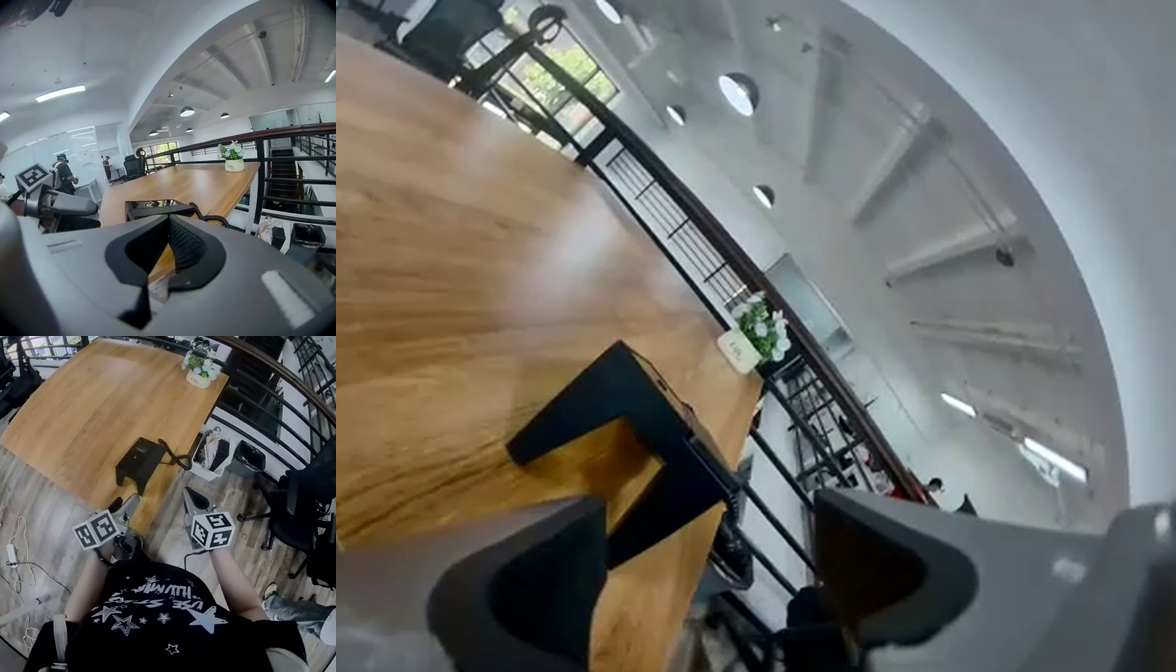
point x=464, y=196 camera range = 0.8 ft
closer to camera (point x=959, y=212 vs point x=933, y=363) = point x=959, y=212
point x=886, y=207 observed depth = 14.3 ft
camera depth of point x=820, y=468 = 8.7 ft
estimated depth of point x=772, y=92 = 12.8 ft
estimated depth of point x=487, y=243 = 0.8 ft
d(point x=820, y=468, point x=464, y=196) = 9.7 ft
